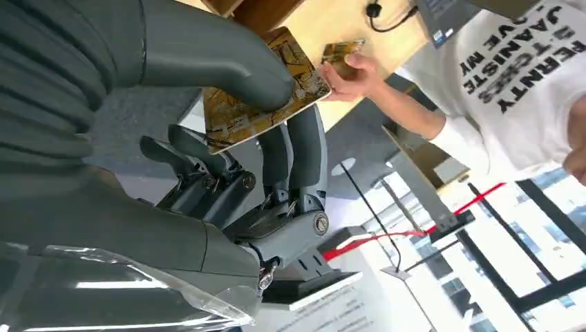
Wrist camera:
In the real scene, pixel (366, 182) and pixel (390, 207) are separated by 81.1 cm, point to point.
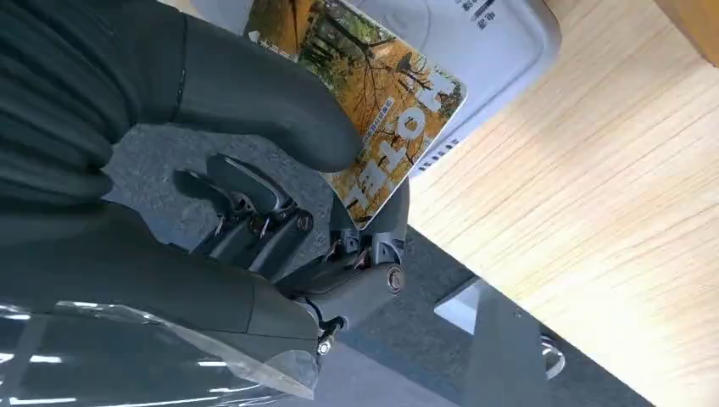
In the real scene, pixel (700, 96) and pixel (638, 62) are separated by 3.5 cm, point to point.
